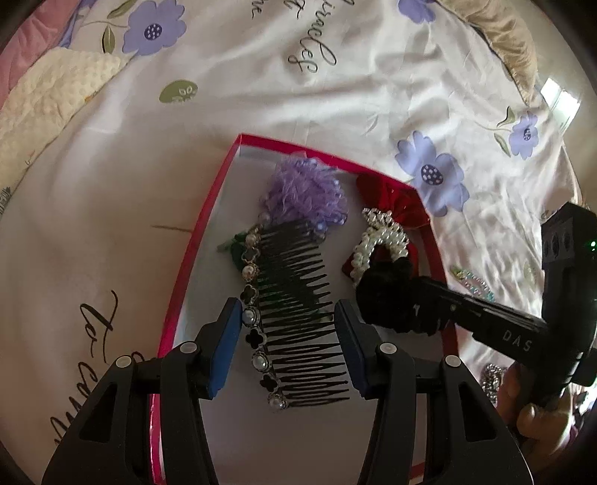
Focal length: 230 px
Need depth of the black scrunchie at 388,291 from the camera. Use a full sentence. Along the camera's viewing axis, the black scrunchie at 388,291 is 15 centimetres out.
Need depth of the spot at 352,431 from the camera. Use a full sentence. Along the camera's viewing axis, the spot at 352,431 is 11 centimetres out.
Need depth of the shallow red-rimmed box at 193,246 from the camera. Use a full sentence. Along the camera's viewing axis, the shallow red-rimmed box at 193,246 is 13 centimetres out.
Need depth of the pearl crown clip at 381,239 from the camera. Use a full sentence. Along the camera's viewing axis, the pearl crown clip at 381,239 is 18 centimetres out.
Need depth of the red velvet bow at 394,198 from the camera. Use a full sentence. Along the camera's viewing axis, the red velvet bow at 394,198 is 22 centimetres out.
